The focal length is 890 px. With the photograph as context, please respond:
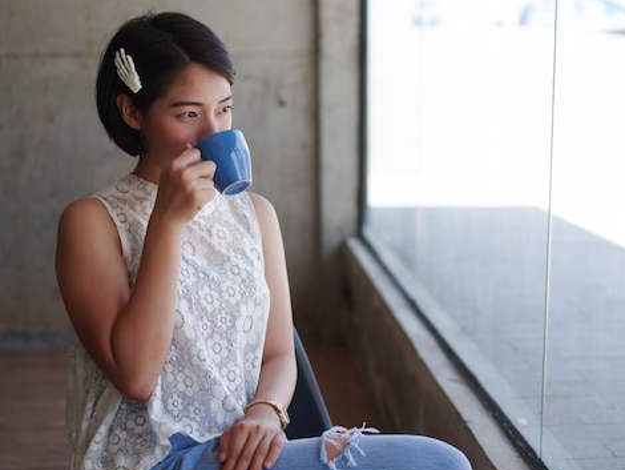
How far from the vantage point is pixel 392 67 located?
378cm

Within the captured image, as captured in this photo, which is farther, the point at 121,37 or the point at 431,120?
the point at 431,120

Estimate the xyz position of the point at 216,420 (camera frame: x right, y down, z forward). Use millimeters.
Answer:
(-149, 285, 1386)

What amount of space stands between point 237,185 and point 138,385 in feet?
1.09

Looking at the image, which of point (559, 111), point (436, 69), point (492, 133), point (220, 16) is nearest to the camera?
point (559, 111)

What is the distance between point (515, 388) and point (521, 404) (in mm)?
85

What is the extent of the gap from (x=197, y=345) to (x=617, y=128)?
84 centimetres

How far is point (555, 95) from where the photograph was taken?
1.87 metres

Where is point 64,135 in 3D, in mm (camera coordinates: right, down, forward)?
(-1233, -497, 4439)

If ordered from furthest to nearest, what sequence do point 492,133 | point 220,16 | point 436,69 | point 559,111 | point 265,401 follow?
point 220,16 → point 436,69 → point 492,133 → point 559,111 → point 265,401

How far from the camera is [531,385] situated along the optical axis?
2081mm

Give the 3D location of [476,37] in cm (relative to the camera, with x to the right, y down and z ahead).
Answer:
(47, -57, 251)

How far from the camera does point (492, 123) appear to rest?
2375mm

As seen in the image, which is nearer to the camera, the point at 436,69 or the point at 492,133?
the point at 492,133

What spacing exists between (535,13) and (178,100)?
96cm

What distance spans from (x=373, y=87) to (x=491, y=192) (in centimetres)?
191

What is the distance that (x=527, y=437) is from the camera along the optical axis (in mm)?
1980

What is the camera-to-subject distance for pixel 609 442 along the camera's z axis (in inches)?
66.8

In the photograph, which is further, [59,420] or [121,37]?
[59,420]

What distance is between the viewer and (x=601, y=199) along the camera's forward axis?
1664mm

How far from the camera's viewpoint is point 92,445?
1.32 metres

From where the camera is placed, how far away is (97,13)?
14.2ft

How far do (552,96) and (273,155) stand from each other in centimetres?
270
